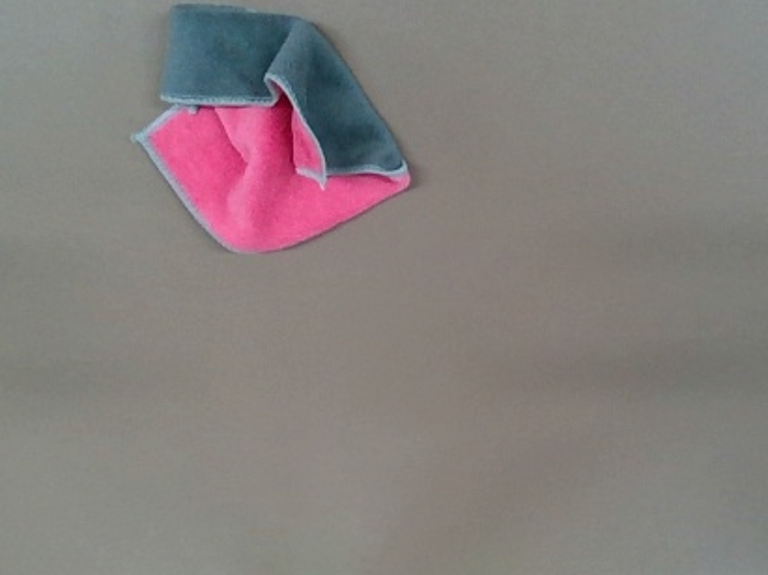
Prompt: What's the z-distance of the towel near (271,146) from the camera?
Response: roughly 20.1 in

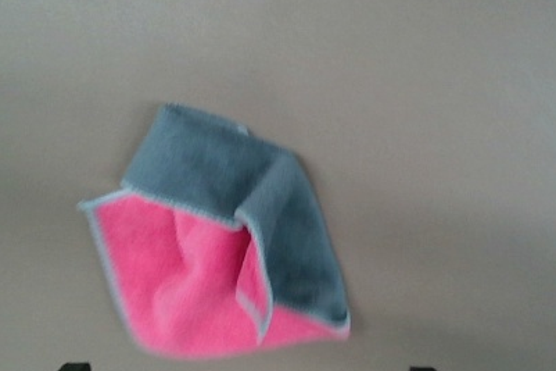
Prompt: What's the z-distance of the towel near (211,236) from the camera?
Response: roughly 13.8 in

